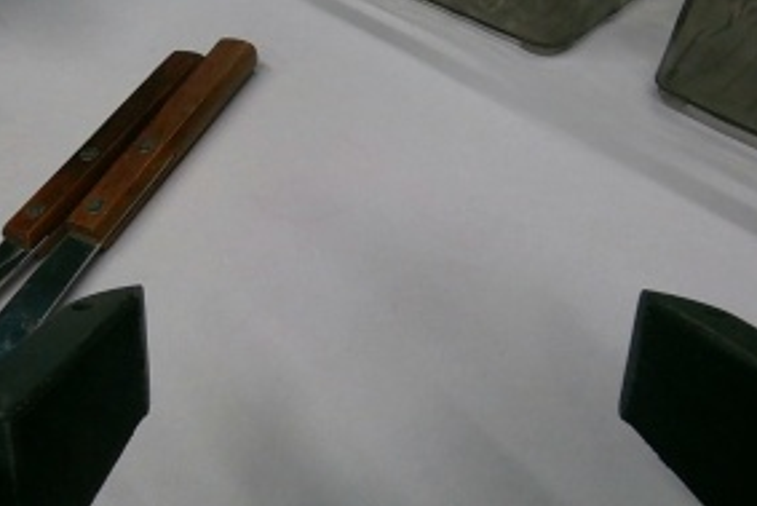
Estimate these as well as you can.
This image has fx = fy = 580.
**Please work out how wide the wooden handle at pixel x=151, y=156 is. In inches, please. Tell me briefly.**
Maybe 0.6 in.

